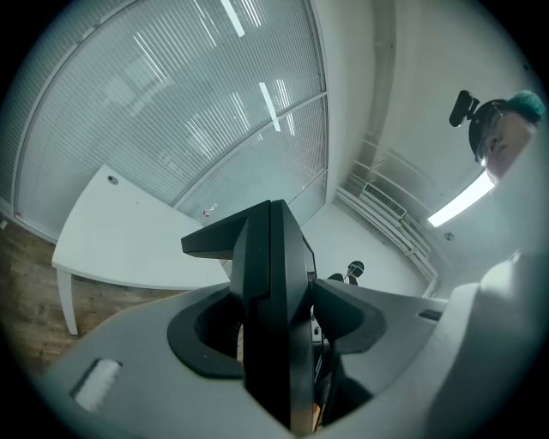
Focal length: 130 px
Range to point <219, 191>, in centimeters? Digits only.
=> 100.2
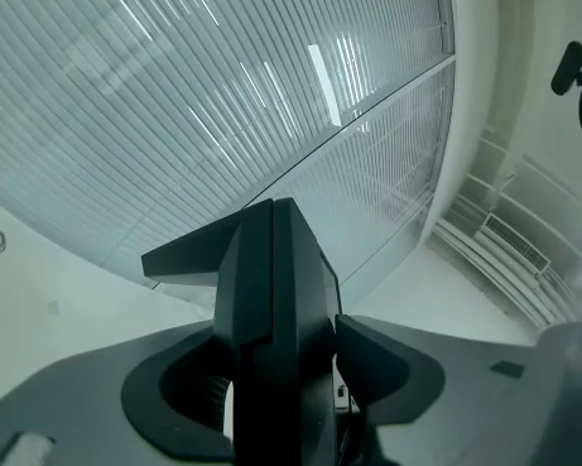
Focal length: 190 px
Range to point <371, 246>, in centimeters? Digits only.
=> 128.9
